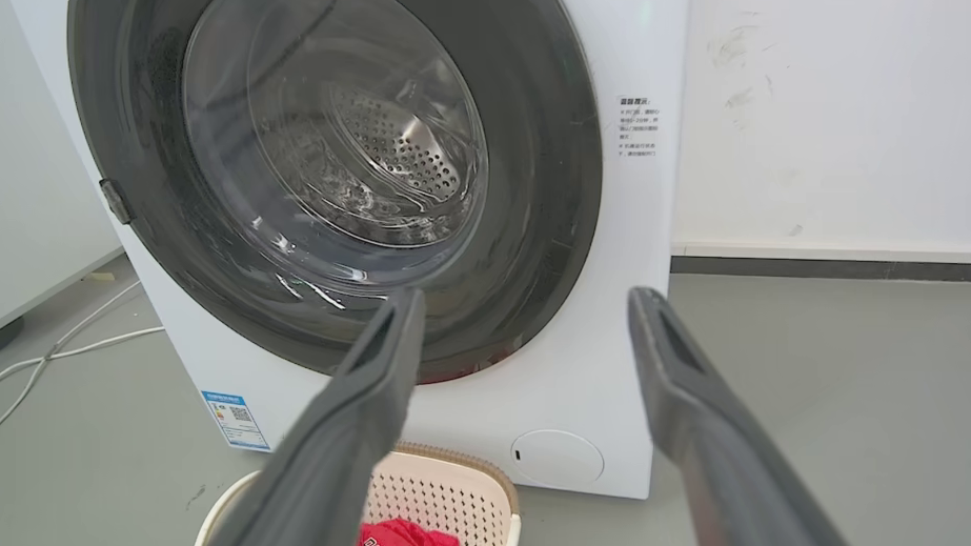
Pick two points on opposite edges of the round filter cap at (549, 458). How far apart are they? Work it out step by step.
Physical size: about 11.1 cm
Endpoints: (514, 454), (603, 465)
Apparent size = sqrt((603 - 514)^2 + (465 - 454)^2) = 90 px
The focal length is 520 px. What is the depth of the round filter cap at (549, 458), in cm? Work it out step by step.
Distance from the camera = focal length * physical size / apparent size = 520 * 11.1 / 90 = 64.1 cm
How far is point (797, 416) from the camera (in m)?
0.774
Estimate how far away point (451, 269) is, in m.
0.511
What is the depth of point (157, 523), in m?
0.706
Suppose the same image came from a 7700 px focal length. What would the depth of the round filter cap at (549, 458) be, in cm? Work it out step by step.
Distance from the camera = focal length * physical size / apparent size = 7700 * 11.1 / 90 = 949.7 cm
